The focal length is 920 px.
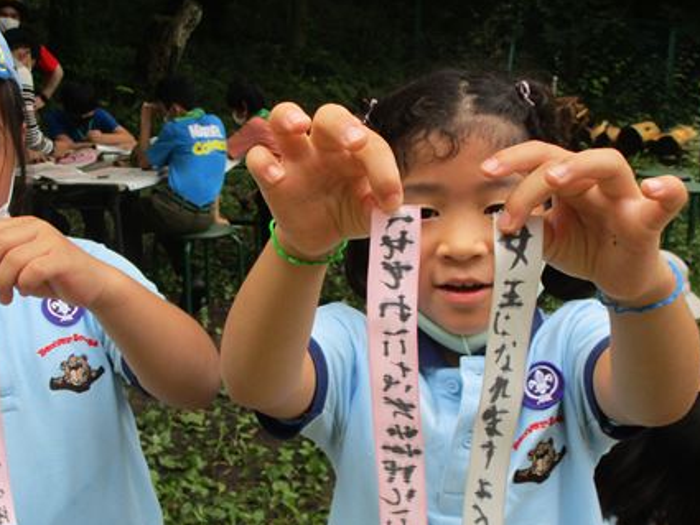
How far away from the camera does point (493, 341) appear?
3.06 feet

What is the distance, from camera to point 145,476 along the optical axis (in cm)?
140

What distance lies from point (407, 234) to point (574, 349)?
51 cm

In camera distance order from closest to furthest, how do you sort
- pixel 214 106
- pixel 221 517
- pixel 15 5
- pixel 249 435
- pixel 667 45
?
1. pixel 221 517
2. pixel 249 435
3. pixel 15 5
4. pixel 214 106
5. pixel 667 45

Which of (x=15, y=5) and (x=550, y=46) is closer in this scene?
(x=15, y=5)

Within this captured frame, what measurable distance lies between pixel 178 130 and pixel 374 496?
486 cm

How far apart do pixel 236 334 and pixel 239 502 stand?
118 inches

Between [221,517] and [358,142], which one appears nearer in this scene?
[358,142]

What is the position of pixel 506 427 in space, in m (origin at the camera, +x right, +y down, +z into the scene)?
(0.16, 0.17, 0.95)

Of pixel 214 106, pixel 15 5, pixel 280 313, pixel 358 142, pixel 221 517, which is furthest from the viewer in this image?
pixel 214 106

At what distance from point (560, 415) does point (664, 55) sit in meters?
14.1

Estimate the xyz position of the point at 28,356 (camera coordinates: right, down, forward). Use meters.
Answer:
(-0.46, 0.13, 1.29)

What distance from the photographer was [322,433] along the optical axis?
130 centimetres

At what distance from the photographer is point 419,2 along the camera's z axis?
1576cm

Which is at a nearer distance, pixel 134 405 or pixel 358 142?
pixel 358 142

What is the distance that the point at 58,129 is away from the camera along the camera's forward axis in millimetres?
7320

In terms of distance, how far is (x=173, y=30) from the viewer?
11.4 m

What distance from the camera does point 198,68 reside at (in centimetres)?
1360

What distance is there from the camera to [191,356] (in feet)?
3.95

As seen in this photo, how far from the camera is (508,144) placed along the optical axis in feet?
4.05

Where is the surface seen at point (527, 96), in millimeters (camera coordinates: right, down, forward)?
(251, -235, 1334)

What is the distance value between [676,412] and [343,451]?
450mm

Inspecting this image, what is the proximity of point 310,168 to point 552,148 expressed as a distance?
24cm
